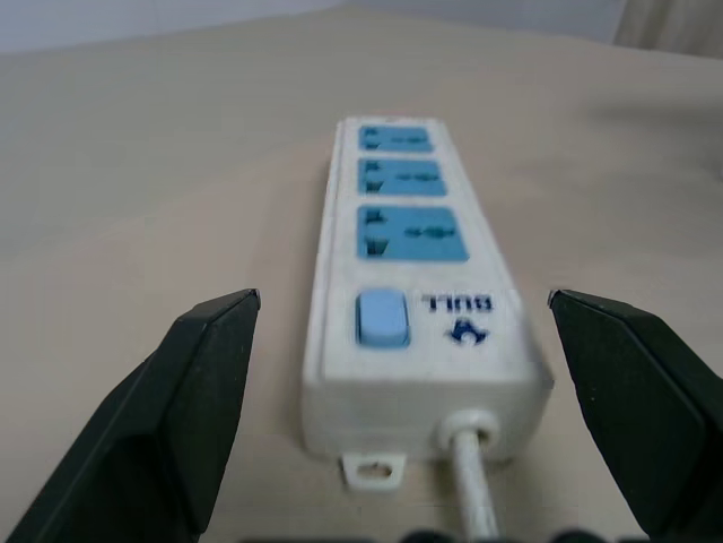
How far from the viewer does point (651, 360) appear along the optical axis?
0.068 metres

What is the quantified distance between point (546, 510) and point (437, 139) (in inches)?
6.29

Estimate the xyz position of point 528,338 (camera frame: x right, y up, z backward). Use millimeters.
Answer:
(40, -16, -107)

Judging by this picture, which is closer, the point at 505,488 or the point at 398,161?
the point at 505,488

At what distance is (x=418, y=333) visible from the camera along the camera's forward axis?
10.7 cm

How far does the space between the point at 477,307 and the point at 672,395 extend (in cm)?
5.5

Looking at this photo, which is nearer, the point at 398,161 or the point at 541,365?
the point at 541,365

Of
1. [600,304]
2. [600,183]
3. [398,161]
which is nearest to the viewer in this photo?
[600,304]

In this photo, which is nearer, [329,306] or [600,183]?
[329,306]

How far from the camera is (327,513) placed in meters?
0.111

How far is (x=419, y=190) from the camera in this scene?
0.170m

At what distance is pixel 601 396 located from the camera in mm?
81

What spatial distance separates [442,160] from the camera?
0.634 ft

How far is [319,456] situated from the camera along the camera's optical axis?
0.122 m

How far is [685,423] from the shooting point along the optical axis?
60 millimetres

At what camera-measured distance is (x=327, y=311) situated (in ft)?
0.373

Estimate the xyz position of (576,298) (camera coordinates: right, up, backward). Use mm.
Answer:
(44, -5, -92)

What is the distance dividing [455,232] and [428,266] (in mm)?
23

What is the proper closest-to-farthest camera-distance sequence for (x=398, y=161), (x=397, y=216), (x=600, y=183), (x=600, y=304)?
(x=600, y=304), (x=397, y=216), (x=398, y=161), (x=600, y=183)

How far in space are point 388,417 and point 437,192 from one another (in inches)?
3.68

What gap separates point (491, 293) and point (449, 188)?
65 millimetres

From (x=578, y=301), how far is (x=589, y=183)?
0.202 m

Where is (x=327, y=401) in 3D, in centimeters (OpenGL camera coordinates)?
(-0.8, -2.9, -10.1)
